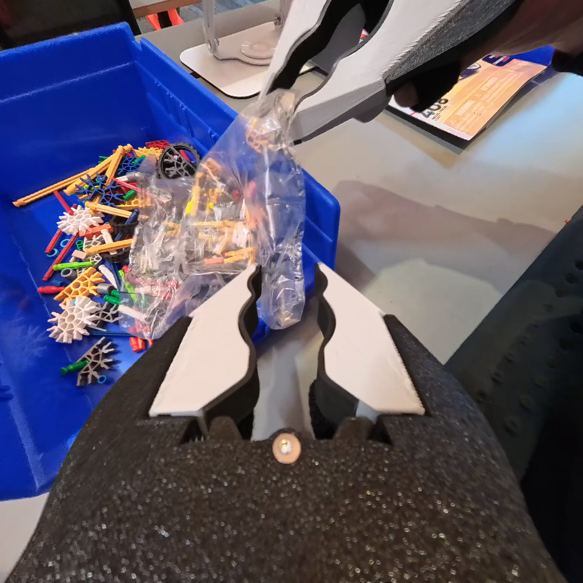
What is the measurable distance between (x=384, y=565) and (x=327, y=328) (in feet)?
0.230

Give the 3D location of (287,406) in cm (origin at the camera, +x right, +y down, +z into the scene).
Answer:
(-0.3, 8.8, 18.7)

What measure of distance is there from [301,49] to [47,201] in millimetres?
294

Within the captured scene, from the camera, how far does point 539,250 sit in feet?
0.846

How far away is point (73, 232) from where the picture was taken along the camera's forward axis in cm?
22.7

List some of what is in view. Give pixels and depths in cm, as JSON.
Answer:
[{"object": "black wheel", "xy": [178, 161], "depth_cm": 23.9}, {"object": "blue bin", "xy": [94, 94], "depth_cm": 24.0}, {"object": "orange booklet", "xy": [473, 100], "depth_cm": 33.2}]

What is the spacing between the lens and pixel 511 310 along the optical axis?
0.212 meters

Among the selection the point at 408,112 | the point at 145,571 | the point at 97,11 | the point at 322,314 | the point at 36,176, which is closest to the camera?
the point at 145,571

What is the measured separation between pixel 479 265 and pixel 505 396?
12.9cm

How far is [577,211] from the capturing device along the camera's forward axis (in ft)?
0.918

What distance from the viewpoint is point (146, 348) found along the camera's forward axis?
0.197 meters

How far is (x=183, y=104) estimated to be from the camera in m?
0.214

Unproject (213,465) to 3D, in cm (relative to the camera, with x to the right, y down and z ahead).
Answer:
(-1.6, 3.5, 4.9)

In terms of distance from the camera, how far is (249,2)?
2.782 metres

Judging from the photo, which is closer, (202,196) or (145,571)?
(145,571)

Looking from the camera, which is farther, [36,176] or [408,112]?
[408,112]

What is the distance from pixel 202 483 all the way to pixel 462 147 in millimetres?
436

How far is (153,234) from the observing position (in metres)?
0.187
